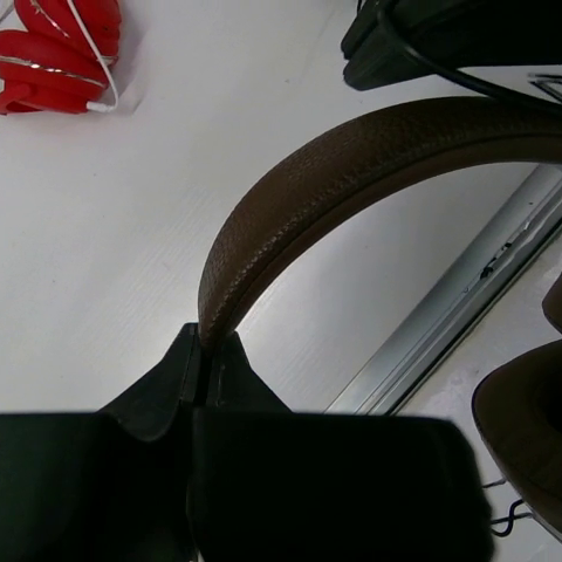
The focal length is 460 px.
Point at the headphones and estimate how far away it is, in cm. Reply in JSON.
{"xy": [52, 64], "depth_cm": 34.2}
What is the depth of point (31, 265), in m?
0.432
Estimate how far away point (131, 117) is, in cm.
40.4
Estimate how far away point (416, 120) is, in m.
0.113
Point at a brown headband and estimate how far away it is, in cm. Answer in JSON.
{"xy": [390, 149], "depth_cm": 10.9}
